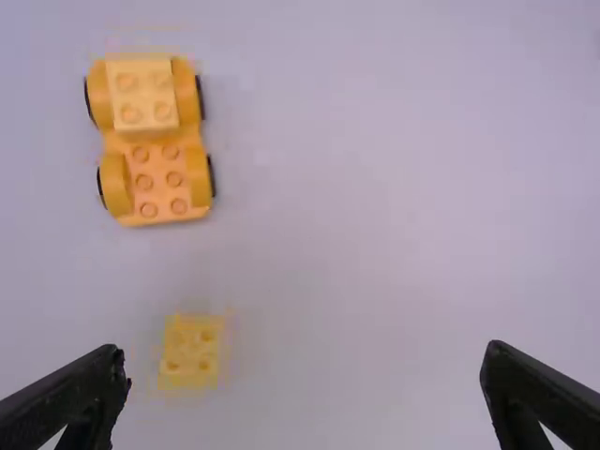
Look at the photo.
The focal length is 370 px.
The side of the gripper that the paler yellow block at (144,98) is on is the left.
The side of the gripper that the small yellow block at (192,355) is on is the left.
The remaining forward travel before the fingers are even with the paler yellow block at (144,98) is 12.8 centimetres.
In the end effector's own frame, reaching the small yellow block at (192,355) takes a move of 6.3 centimetres left, 8.3 centimetres down and 8.5 centimetres forward.
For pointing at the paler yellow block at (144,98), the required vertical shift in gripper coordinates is up.
